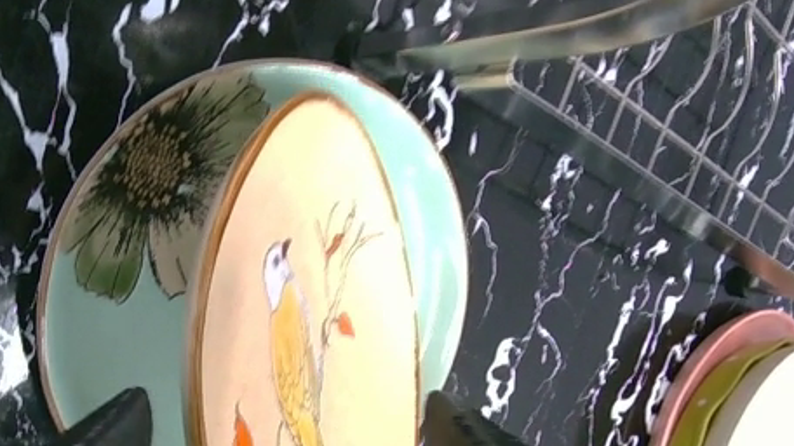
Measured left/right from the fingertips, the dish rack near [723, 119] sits 279 millimetres right.
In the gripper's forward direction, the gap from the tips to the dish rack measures 307 millimetres.
